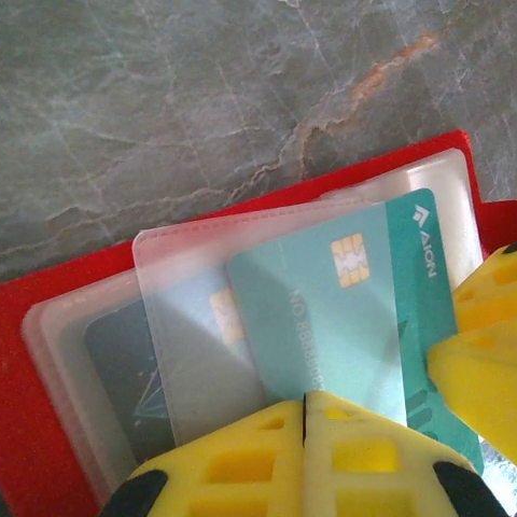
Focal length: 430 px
1. Does moving the teal credit card near column 423, row 269 to where the dark card near column 117, row 349 is mean moving it farther from the camera or closer to the camera?
A: farther B: closer
B
2. Hey, can you tell whether the teal credit card near column 423, row 269 is left or right of the gripper in this picture?
A: right B: left
A
3. If the gripper stays put, must the card holder near column 31, row 367 move to the right to align with it?
A: No B: Yes
B
